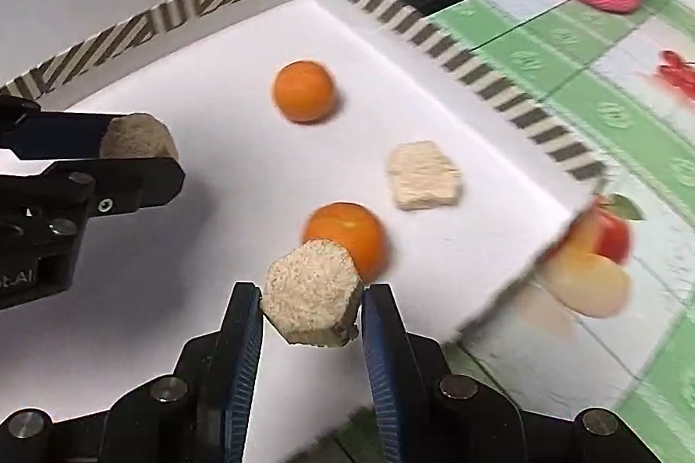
(1) Would the tray seen at (x=198, y=61) appear on the left or right if this photo were shown unmirrored?
Solution: left
(2) To blur out the part of the tray seen at (x=198, y=61) for privacy, which half of the image should I blur, left or right?
Solution: left
(3) If a photographer sorted just the round orange seen at (x=349, y=227) and the beige chunk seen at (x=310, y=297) into near and far layers, would the beige chunk go in the background or the foreground?
Solution: the foreground
